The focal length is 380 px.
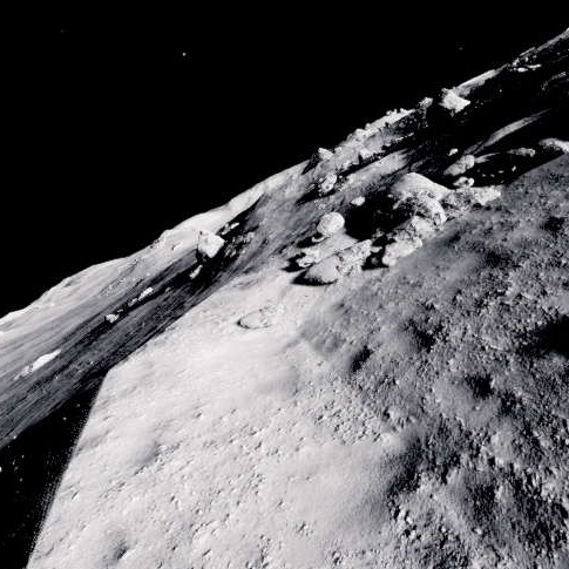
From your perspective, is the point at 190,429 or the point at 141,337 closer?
the point at 190,429

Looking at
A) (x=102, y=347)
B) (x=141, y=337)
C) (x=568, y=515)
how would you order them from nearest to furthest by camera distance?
1. (x=568, y=515)
2. (x=141, y=337)
3. (x=102, y=347)

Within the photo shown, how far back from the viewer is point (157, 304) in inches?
1601

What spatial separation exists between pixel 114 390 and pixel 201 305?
3.43 meters

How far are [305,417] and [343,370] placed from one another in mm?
1229

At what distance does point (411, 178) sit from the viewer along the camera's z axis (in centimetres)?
1110

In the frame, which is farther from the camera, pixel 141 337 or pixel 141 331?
pixel 141 331

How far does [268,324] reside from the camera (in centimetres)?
862

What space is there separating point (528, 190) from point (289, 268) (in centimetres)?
607

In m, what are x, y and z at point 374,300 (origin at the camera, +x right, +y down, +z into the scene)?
(1.82, 0.31, 7.74)

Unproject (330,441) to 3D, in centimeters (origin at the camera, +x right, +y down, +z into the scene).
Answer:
(53, 185, 463)

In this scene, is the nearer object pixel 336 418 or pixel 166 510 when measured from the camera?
pixel 166 510

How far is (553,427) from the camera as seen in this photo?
3.62m

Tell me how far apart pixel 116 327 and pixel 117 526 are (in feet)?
145

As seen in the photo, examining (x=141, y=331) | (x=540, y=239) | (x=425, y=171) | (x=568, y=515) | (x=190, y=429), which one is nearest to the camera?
(x=568, y=515)

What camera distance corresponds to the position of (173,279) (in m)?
55.1

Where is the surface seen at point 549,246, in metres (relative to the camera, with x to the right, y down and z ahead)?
(4.20, -0.62, 6.14)

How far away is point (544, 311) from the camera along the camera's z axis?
16.2ft

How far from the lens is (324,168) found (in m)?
68.3

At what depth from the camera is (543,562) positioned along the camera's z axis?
2839mm

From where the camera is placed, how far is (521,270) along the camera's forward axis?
19.7ft

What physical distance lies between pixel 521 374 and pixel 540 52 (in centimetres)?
6158

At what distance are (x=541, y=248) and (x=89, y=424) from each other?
772 cm
